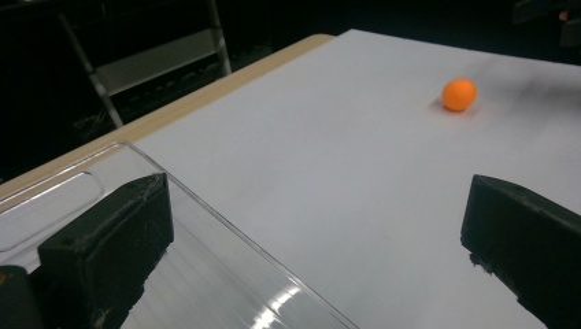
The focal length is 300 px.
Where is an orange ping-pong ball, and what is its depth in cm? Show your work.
Position in the image: (458, 92)
Endpoints: (459, 78), (459, 110)
Size in the image = 110 - 78 = 32 px
Physical size ≈ 4.1 cm
Depth = focal length * physical size / size in the image = 300 * 4.1 / 32 = 38.4 cm
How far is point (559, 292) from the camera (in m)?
0.061
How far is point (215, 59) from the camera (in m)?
2.208
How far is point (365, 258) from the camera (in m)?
0.250
